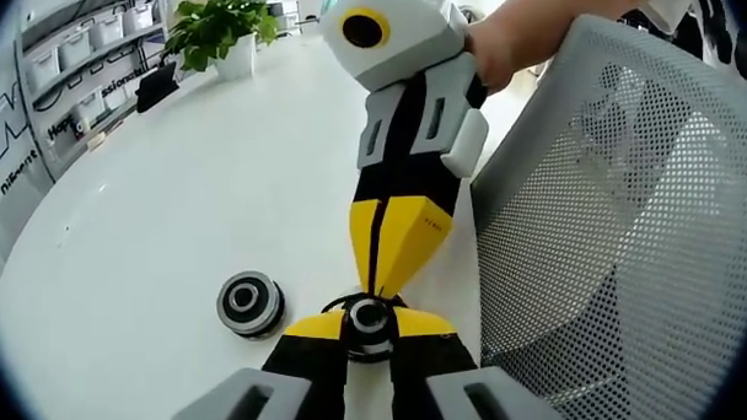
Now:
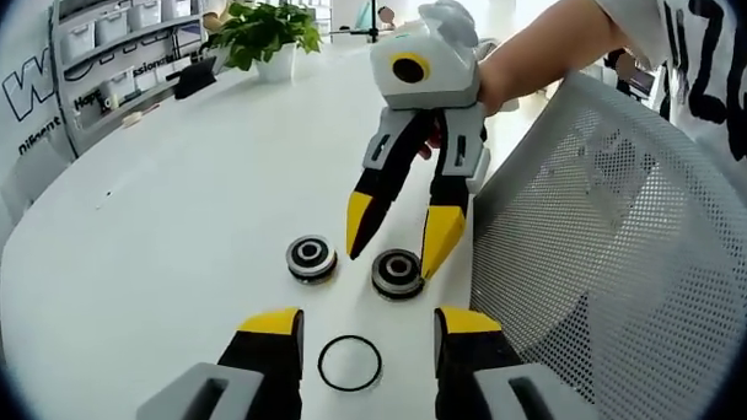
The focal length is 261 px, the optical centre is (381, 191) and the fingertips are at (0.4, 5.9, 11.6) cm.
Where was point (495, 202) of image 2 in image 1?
[500, 188]
